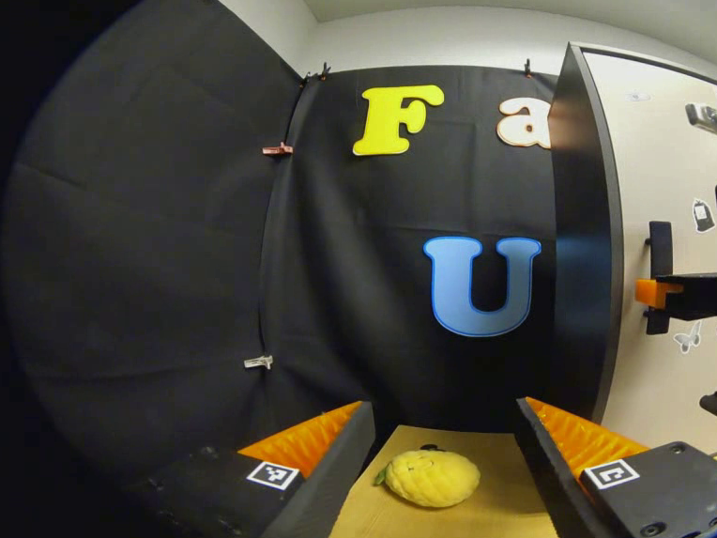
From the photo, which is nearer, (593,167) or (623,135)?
(623,135)

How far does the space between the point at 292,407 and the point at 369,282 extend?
54.9 cm

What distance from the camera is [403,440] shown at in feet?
2.401

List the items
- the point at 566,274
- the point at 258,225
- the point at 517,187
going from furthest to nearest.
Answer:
1. the point at 258,225
2. the point at 517,187
3. the point at 566,274

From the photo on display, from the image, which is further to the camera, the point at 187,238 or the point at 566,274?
the point at 187,238

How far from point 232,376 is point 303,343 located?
25.9cm

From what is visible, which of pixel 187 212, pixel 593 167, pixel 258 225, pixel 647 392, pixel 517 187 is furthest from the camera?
pixel 258 225

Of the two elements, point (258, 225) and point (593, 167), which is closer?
point (593, 167)

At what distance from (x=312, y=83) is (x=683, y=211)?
3.928 ft

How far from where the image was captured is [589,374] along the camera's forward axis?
29.5 centimetres

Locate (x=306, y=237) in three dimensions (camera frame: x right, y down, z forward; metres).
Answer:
(-0.163, -0.108, 0.910)

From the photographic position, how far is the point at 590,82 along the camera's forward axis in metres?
0.251

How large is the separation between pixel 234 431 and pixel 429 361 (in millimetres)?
635

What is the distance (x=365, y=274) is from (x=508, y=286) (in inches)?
15.77

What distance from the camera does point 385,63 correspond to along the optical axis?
91.8 centimetres

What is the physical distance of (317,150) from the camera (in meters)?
0.915

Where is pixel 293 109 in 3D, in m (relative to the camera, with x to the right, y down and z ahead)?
(-0.281, -0.642, 0.944)

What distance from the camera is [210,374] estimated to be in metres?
0.681

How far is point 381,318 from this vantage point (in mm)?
843

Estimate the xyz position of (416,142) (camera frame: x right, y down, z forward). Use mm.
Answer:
(156, -441, 833)

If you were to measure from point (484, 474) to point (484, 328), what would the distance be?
1.483ft

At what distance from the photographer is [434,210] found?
802mm

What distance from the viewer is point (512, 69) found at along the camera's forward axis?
77.0cm
